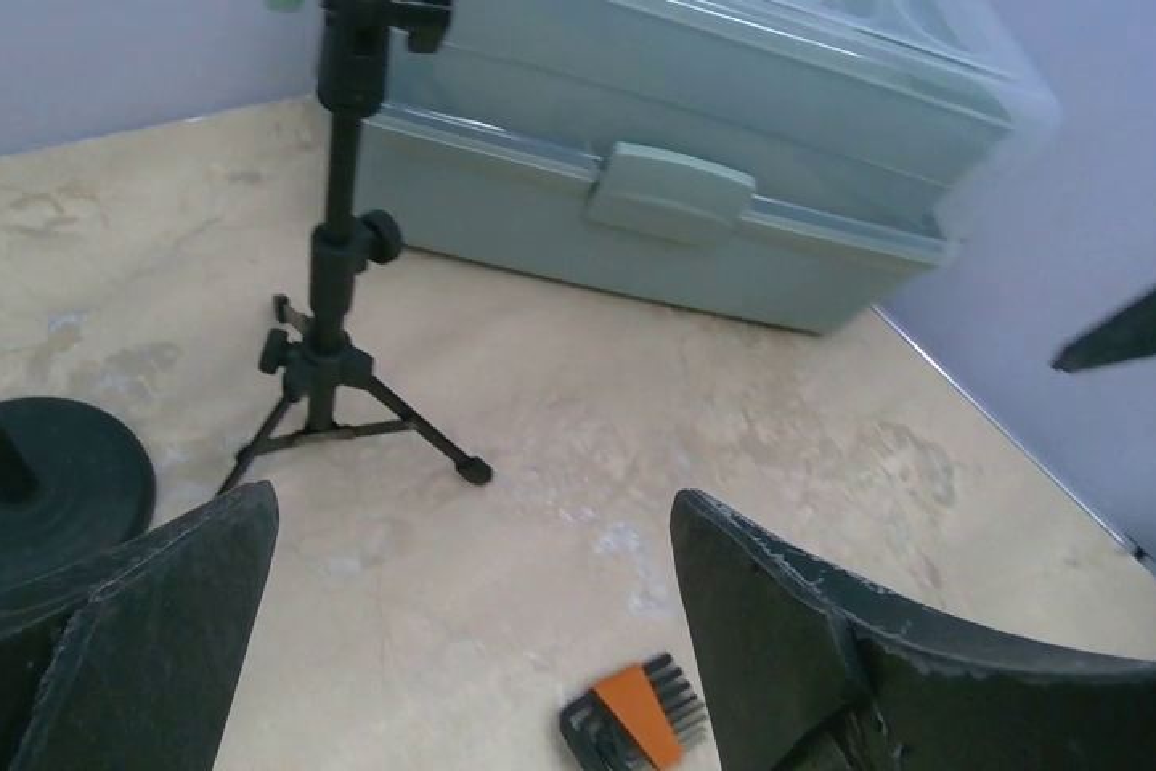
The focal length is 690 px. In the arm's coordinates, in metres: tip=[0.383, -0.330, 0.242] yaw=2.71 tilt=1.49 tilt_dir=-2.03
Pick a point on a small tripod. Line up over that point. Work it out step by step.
Small tripod: at (320, 362)
Where the gripper would land: (375, 720)
Error right in the picture ≈ -0.047 m
Error up in the picture ≈ 0.125 m
Picture right, in the arm's axes = (cos(yaw), sin(yaw)) = (cos(2.71), sin(2.71)) = (-0.908, 0.418)
Picture up, in the arm's axes = (-sin(yaw), cos(yaw)) = (-0.418, -0.908)
Move = error right × picture right + error up × picture up = -0.047 × (-0.908, 0.418) + 0.125 × (-0.418, -0.908) = (-0.010, -0.133) m
Target = tip + move = (0.383, -0.330) + (-0.010, -0.133) = (0.373, -0.463) m
Length of the move = √((-0.010)² + (-0.133)²) = 0.133 m
Lined up to begin with (within 0.02 m)? 0.133 ≥ 0.02, so no
